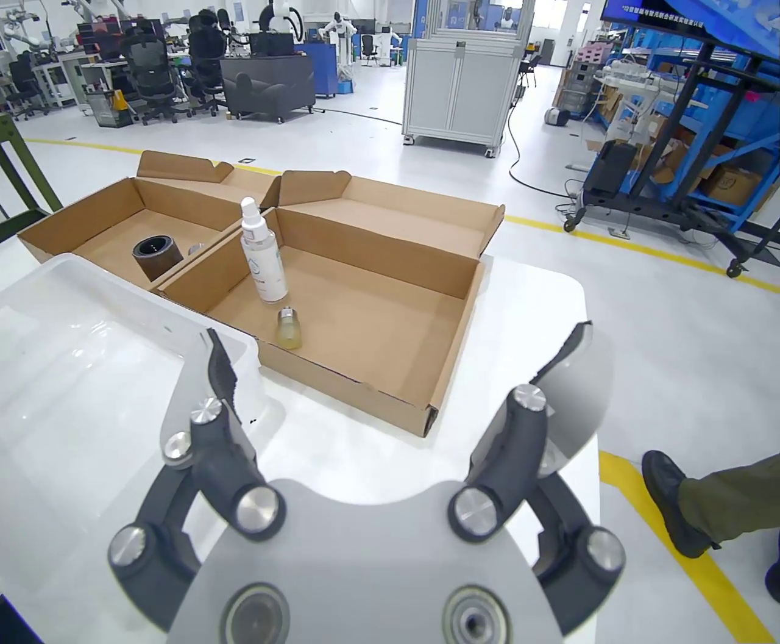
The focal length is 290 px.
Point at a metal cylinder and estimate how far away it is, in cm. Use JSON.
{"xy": [158, 254], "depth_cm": 36.0}
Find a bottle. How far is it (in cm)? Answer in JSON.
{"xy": [258, 240], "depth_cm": 32.8}
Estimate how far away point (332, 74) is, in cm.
408.9
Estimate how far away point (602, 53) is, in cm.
316.1
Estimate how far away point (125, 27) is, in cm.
306.0
